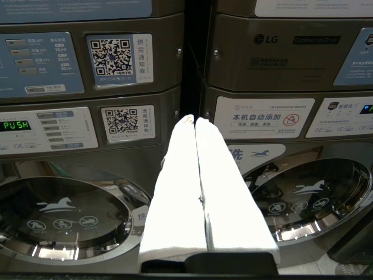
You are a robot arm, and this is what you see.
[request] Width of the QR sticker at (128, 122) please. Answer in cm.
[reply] 10.1
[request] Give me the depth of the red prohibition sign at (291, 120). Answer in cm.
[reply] 54.0
